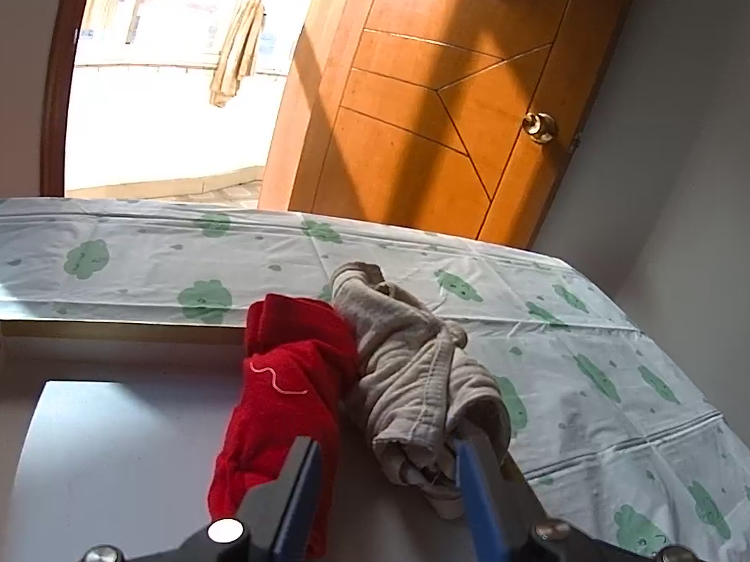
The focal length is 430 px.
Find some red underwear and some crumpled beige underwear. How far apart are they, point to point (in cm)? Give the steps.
Red underwear: pixel (289, 393), depth ≈ 17.4 cm
Crumpled beige underwear: pixel (422, 388), depth ≈ 18.5 cm
Difference in the image plane ≈ 5.6 cm
Depth difference = 18.5 - 17.4 = 1.1 cm
Straight-line distance = √(difference in the image plane² + depth difference²) = √(5.6² + 1.1²) = 5.7 cm
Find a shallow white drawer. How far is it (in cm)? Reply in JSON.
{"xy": [119, 479], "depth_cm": 16.3}
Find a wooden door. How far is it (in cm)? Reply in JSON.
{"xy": [443, 93], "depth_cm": 82.1}
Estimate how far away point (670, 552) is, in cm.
6.2
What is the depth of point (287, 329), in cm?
20.8
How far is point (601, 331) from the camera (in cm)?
47.2
